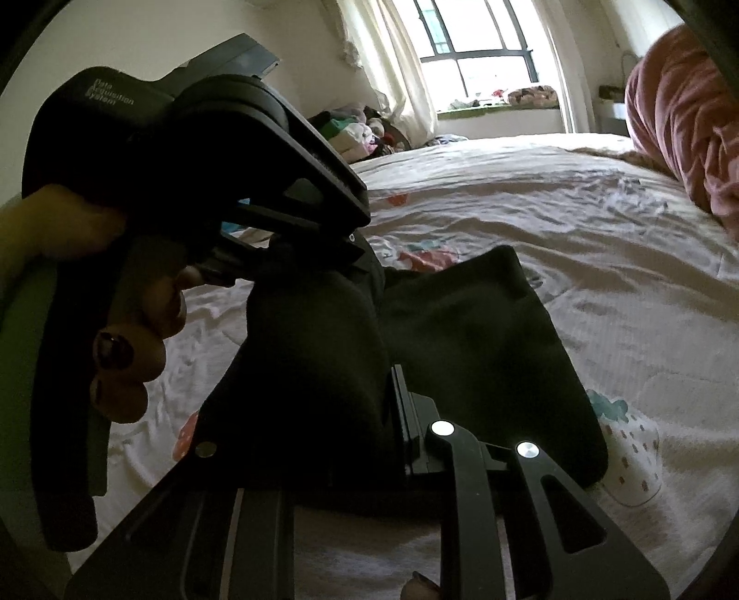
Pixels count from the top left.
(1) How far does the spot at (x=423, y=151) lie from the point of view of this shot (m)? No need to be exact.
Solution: 1.28 metres
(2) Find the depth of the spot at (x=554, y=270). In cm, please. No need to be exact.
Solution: 23 centimetres
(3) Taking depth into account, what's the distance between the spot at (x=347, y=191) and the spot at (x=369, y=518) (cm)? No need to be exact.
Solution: 14 centimetres
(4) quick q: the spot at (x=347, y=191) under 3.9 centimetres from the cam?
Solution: no
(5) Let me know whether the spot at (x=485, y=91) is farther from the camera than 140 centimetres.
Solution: yes
